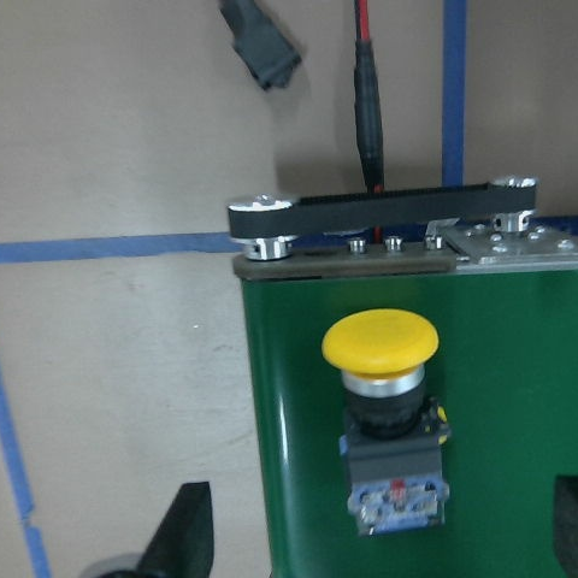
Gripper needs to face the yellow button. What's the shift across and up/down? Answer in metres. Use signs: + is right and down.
[0.003, -0.035]

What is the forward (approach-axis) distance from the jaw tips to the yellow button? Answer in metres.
0.037

